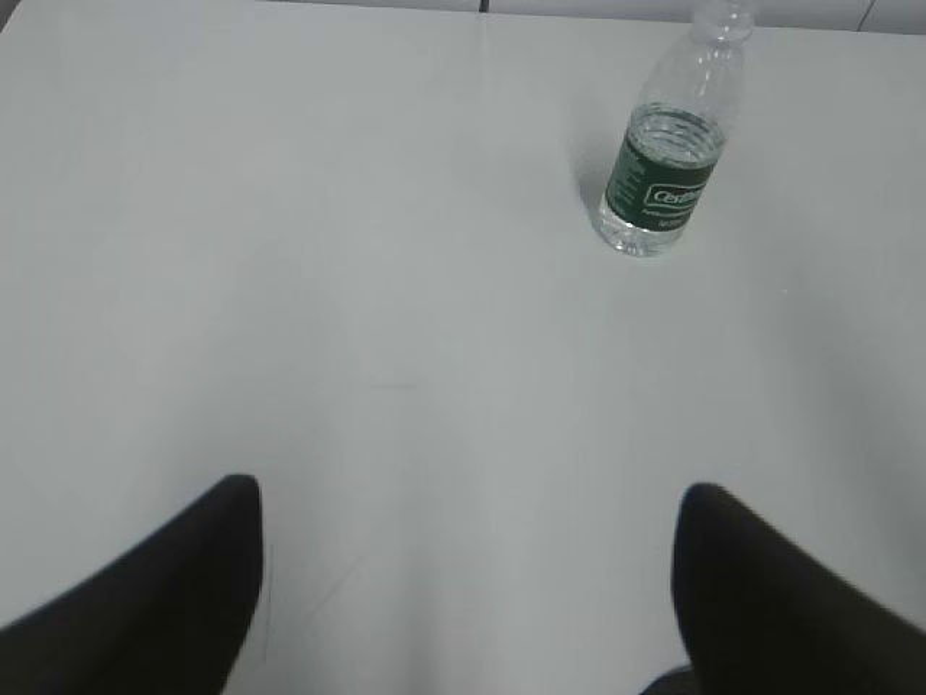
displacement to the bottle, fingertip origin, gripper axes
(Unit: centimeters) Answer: I'd say 12.4 centimeters right, 3.6 centimeters up and 33.1 centimeters forward.
